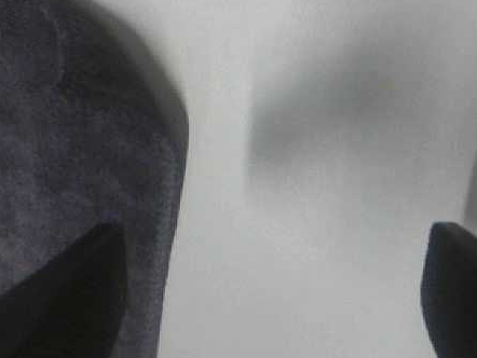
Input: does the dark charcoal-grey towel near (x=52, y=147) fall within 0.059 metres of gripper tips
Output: Nope.
